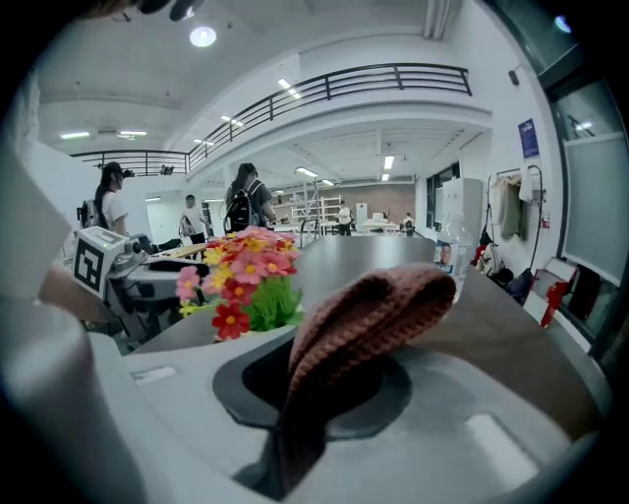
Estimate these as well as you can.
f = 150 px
<question>i need the depth for the surface at (316, 125)
Answer in m.</question>
<answer>About 2.06m</answer>
<question>What's the depth to the surface at (454, 243), in m?</question>
<answer>About 0.22m</answer>
<question>Give me the direct distance from the surface at (299, 116) to the surface at (316, 125). Answer in m.</question>
<answer>About 0.37m</answer>
